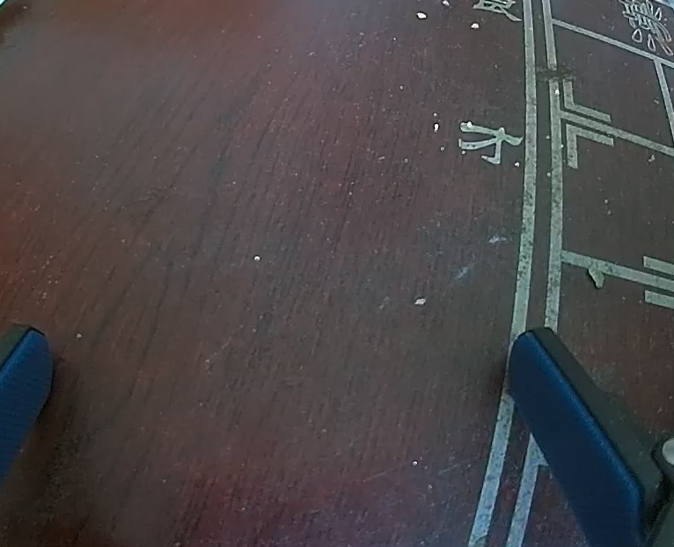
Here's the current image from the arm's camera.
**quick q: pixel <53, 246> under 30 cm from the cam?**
yes

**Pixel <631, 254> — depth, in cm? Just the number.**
16.2

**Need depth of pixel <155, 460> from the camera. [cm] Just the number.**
11.7

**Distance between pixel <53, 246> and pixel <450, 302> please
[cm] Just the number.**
11.5

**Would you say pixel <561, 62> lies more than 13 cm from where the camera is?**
yes

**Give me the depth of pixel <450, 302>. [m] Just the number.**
0.146

